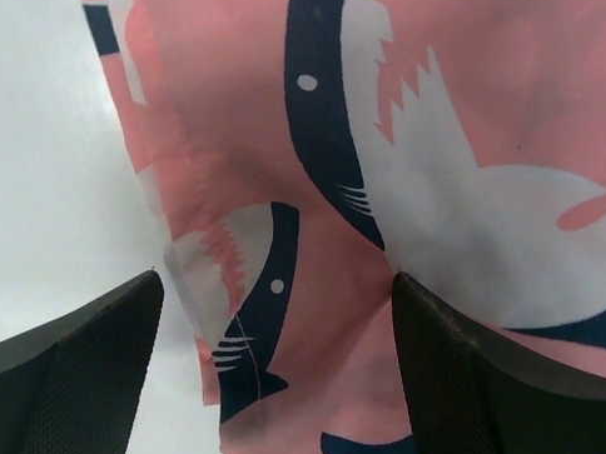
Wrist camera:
Is the gap between the fingertips and the shorts at (268, 334) smaller than 1.4 in? Write 1 for yes and 0 for no.
=> 1
